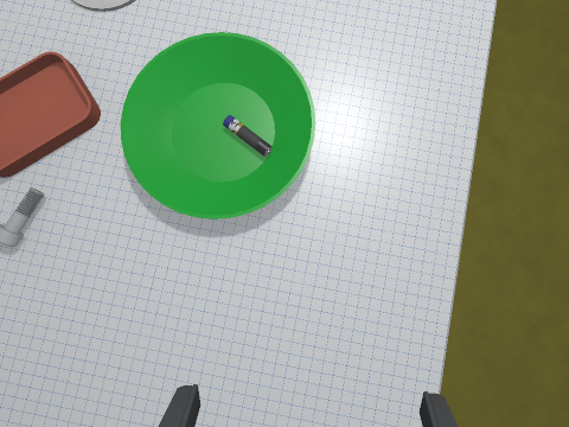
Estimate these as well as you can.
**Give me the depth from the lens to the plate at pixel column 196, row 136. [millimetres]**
353 mm

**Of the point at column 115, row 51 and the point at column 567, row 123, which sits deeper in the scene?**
the point at column 567, row 123

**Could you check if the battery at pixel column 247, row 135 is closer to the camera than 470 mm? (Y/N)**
Y

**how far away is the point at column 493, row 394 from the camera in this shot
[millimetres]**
1005 mm

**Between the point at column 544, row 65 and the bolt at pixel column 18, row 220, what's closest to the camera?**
the bolt at pixel column 18, row 220

